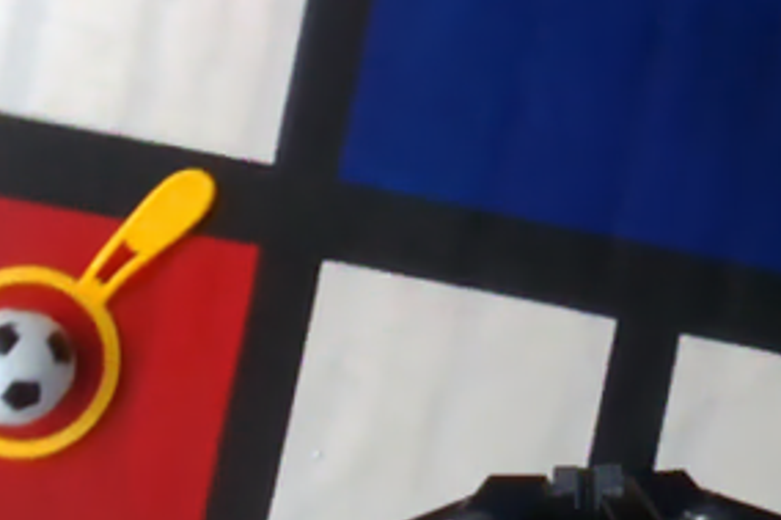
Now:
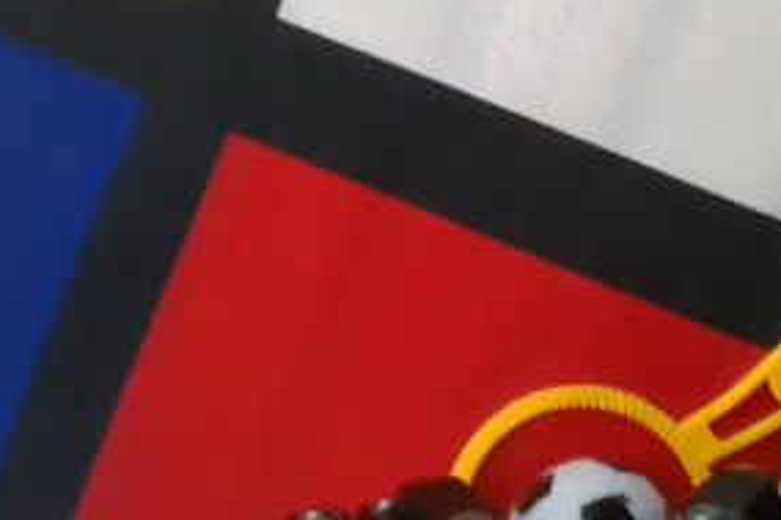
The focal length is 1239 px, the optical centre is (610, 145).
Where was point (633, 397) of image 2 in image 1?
[45, 269]
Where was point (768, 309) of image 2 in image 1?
[122, 194]
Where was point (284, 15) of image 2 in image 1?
out of view
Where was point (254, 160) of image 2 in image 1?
out of view
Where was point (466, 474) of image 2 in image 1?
out of view
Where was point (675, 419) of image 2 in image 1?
[75, 277]
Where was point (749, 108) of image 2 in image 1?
[90, 66]
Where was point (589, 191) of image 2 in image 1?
out of view
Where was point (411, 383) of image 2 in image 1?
out of view
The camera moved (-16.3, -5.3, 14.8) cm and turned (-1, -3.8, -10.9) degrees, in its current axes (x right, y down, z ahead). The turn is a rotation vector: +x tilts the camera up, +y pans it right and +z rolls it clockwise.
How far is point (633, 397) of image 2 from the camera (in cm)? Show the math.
Same point in image 1: (45, 269)
Lens distortion: small
Corrected for the turn = (45, 269) rotated by (1, 3.8, 10.9) degrees = (131, 146)
Disparity in x = 131 - 633 = -502 px
Pixels from centre = 131 - 610 = -479 px
Depth = (focal length * move right - pixels from centre * move ahead) / disparity = (1239 * (-16.3) - (-479) * 14.8) / (-502) = (-20195.7 - (-7089.2)) / (-502) = -13106.5 / (-502) = 26.1 cm
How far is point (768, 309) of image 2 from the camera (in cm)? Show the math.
Same point in image 1: (122, 194)
Lens distortion: small
Corrected for the turn = (122, 194) rotated by (1, 3.8, 10.9) degrees = (216, 88)
Disparity in x = 216 - 768 = -552 px
Pixels from centre = 216 - 610 = -394 px
Depth = (focal length * move right - pixels from centre * move ahead) / disparity = (1239 * (-16.3) - (-394) * 14.8) / (-552) = (-20195.7 - (-5831.2)) / (-552) = -14364.5 / (-552) = 26.0 cm
